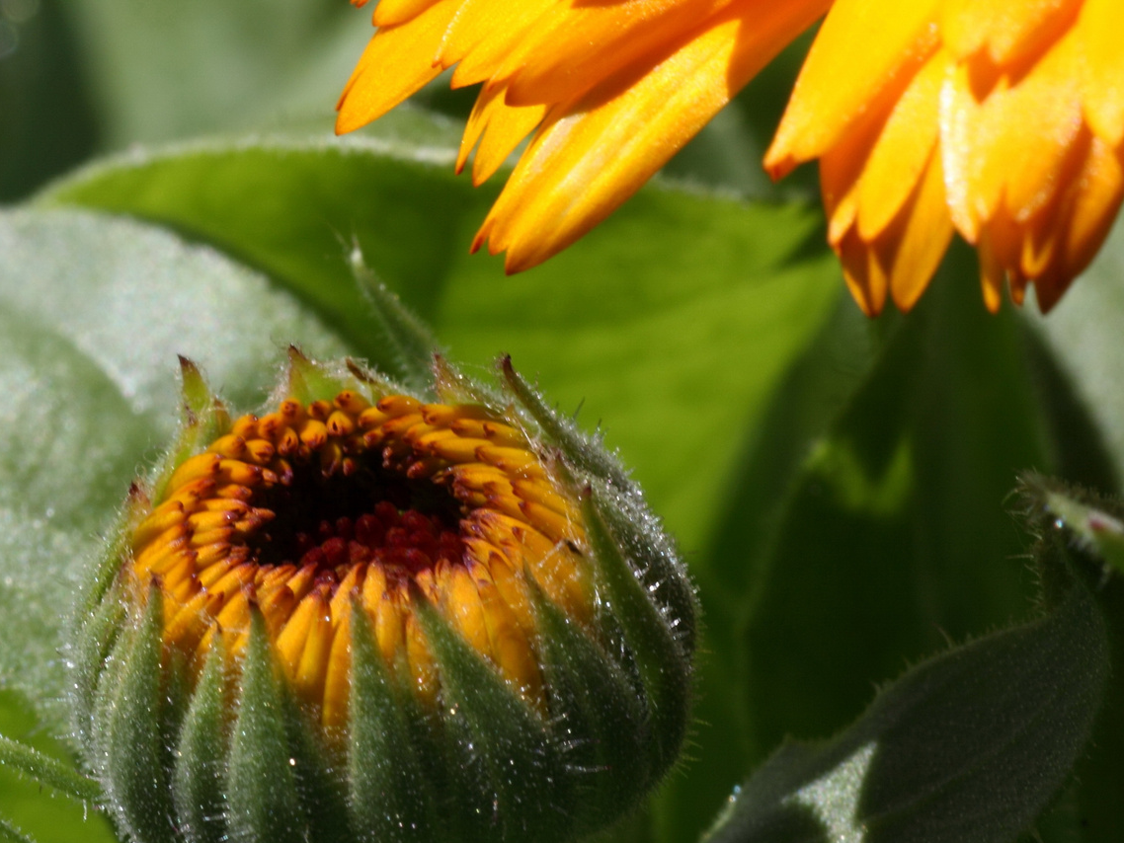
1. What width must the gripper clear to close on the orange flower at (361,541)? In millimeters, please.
14 millimeters
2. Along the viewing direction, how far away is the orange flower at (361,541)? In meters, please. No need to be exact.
0.08 meters
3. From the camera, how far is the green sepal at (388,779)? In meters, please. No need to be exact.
0.07 meters
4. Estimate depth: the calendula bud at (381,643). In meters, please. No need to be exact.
0.07 meters
